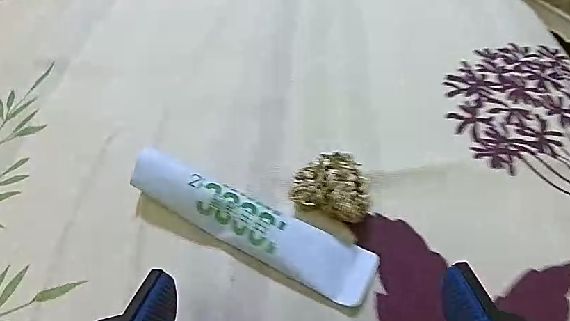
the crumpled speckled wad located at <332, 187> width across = 28 millimeters.
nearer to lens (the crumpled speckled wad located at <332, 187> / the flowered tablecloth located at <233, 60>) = The crumpled speckled wad.
